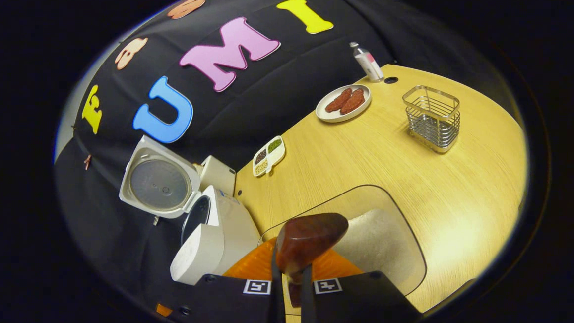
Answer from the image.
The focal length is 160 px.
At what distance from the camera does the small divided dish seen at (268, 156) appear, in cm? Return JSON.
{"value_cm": 57.8}
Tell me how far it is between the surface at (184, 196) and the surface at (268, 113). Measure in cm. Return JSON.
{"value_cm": 50.2}
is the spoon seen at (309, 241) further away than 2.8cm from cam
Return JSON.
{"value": true}
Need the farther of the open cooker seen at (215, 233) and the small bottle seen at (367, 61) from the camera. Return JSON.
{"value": "small bottle"}
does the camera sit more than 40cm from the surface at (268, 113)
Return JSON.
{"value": true}
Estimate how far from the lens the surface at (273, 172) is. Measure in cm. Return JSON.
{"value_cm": 52.1}
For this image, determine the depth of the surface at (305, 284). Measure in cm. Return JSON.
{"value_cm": 6.0}
